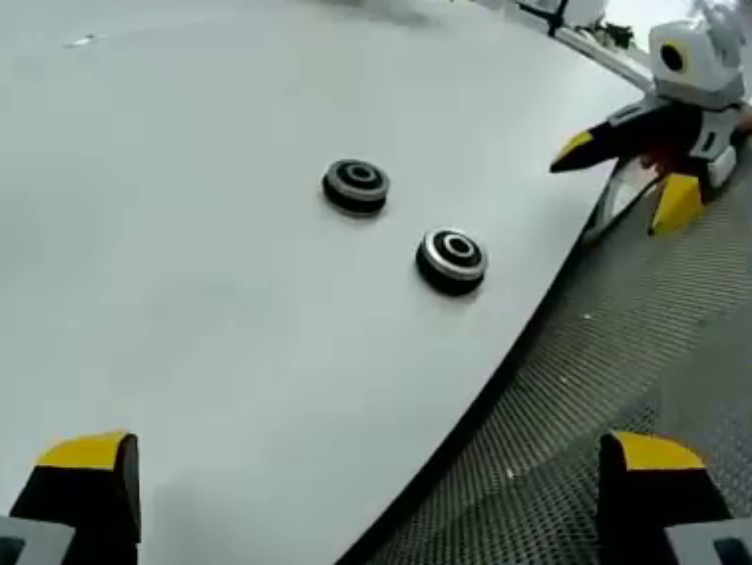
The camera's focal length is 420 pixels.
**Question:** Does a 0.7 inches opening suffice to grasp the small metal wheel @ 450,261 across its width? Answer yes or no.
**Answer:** No.

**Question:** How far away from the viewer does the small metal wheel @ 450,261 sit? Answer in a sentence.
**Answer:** The distance between the lens and the small metal wheel @ 450,261 is 24.3 centimetres.

